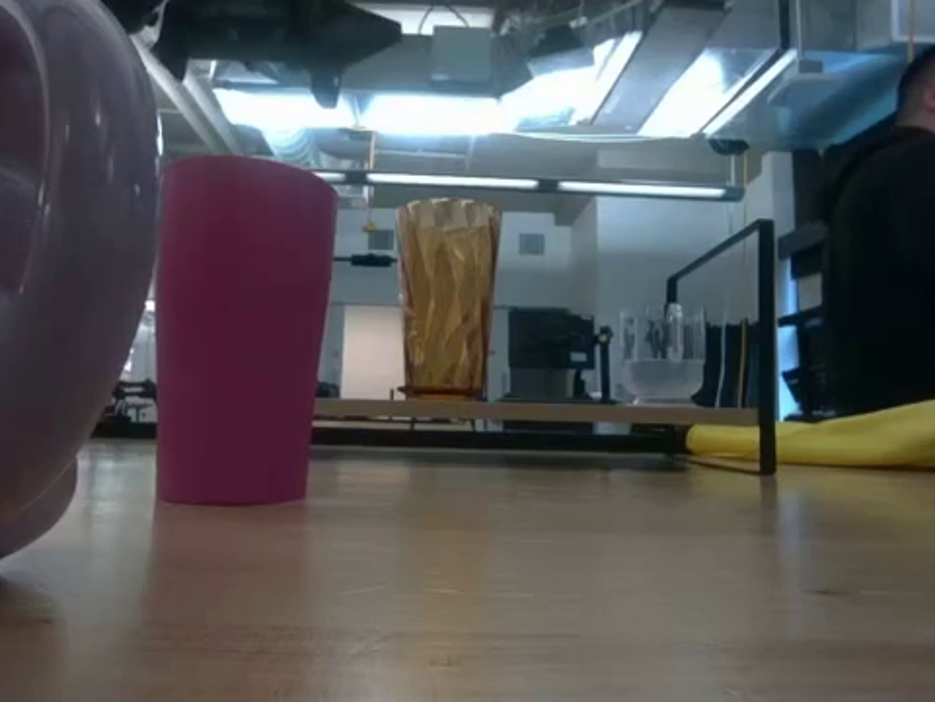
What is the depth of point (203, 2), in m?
0.553
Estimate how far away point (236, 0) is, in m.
0.549
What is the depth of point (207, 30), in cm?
55.7
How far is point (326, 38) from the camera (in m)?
0.539
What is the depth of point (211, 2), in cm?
55.2
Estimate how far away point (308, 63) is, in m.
0.581
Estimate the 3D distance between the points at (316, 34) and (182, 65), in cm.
14.3
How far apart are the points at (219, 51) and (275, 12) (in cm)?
9.2
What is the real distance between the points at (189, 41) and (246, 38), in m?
0.055
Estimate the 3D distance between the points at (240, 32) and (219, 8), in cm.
2.6
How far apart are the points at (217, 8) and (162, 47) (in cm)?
6.1
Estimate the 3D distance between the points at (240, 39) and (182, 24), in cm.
5.5
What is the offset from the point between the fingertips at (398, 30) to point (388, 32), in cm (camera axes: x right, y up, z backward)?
-0.8, -0.6, 0.8
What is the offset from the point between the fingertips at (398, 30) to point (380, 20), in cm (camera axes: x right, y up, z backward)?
-1.5, 0.5, 0.7
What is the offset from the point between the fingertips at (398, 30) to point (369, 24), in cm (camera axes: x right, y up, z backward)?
-2.5, 0.0, 1.0
